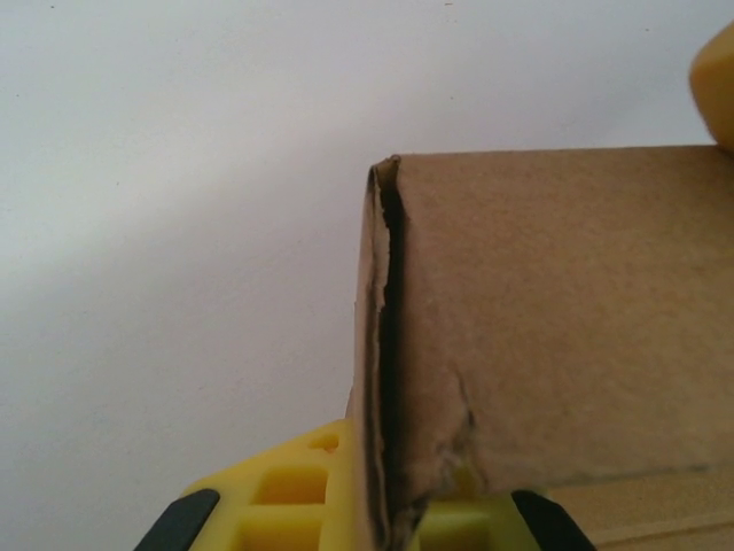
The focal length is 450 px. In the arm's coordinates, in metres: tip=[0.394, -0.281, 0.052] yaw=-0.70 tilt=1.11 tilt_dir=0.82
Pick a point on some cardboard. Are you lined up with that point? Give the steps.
Cardboard: at (546, 297)
Spot straight below the gripper: (358, 486)
Gap right in the picture ≈ 0.026 m
Gap up in the picture ≈ 0.013 m
Picture right, in the arm's axes = (cos(yaw), sin(yaw)) = (cos(-0.70), sin(-0.70)) = (0.765, -0.644)
Picture up, in the arm's axes = (-sin(yaw), cos(yaw)) = (0.644, 0.765)
Move = gap right × picture right + gap up × picture up = 0.026 × (0.765, -0.644) + 0.013 × (0.644, 0.765) = (0.028, -0.007) m
Goal = tip + move = (0.394, -0.281) + (0.028, -0.007) = (0.422, -0.288) m
Length of the move = √(0.028² + (-0.007)²) = 0.029 m
Lined up (within 0.02 m)? 0.029 ≥ 0.02, so no
